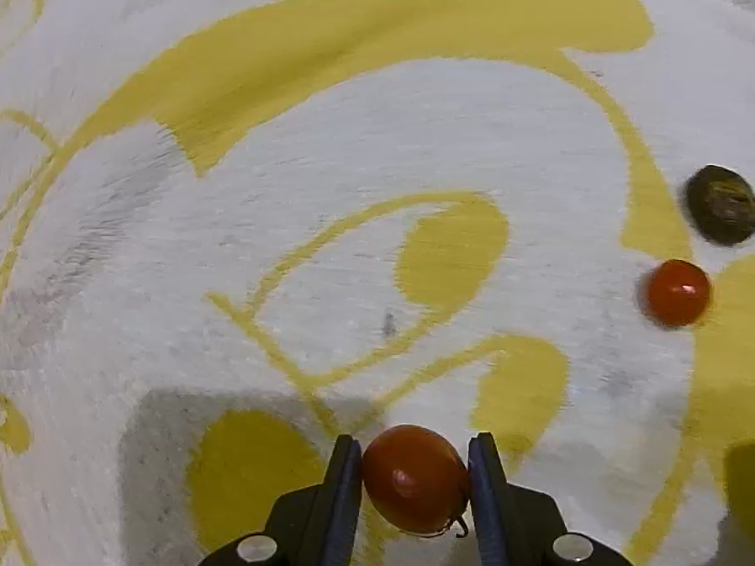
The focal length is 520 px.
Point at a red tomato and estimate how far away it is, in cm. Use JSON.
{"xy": [410, 474], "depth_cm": 11.2}
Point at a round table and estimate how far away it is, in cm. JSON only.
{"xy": [97, 296], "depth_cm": 17.8}
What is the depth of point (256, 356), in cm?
17.9
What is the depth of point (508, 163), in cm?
22.0
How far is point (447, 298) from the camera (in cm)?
19.6
